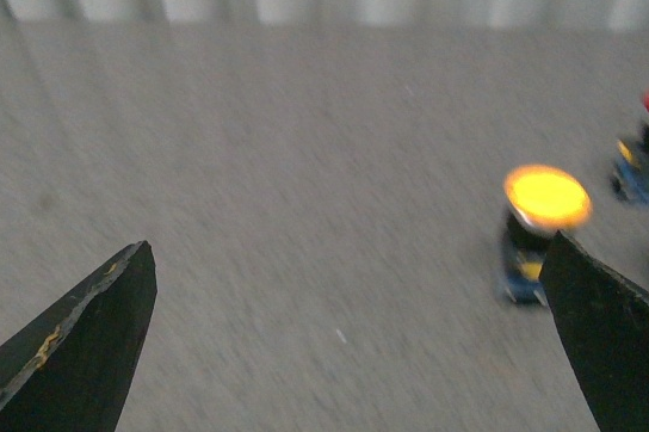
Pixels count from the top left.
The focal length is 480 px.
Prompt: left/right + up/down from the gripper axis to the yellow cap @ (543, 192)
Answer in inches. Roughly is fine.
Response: 5 in to the right / 3 in down

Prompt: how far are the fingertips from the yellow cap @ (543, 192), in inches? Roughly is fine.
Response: 7 in

